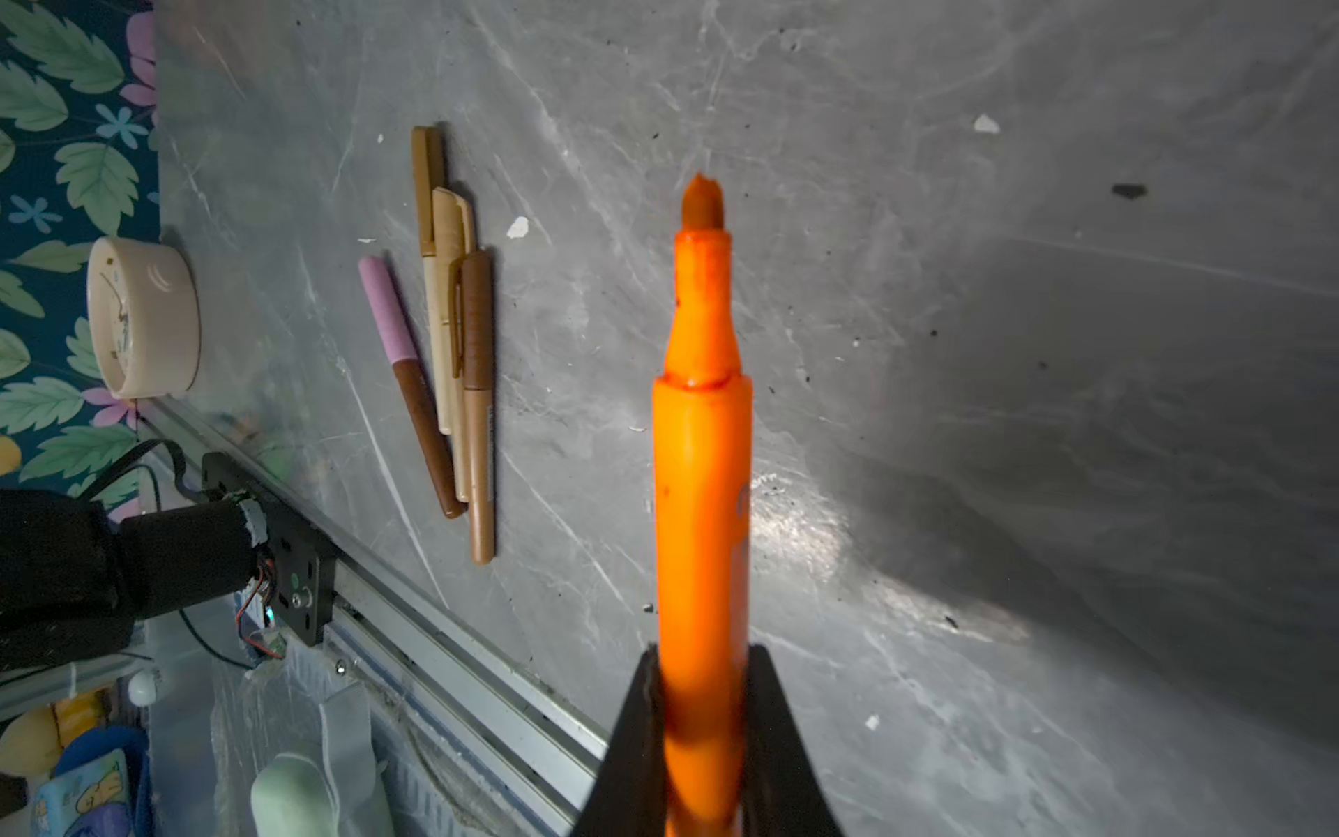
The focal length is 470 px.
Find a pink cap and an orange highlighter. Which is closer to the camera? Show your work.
Pink cap: at (379, 286), depth ≈ 24.7 cm
Orange highlighter: at (704, 390), depth ≈ 5.8 cm
Compare the depths: 5.8 < 24.7
Answer: orange highlighter
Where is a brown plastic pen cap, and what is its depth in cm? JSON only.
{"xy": [476, 268], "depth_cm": 20.6}
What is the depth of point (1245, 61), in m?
0.098
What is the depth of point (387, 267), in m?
0.258
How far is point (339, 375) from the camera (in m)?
0.292
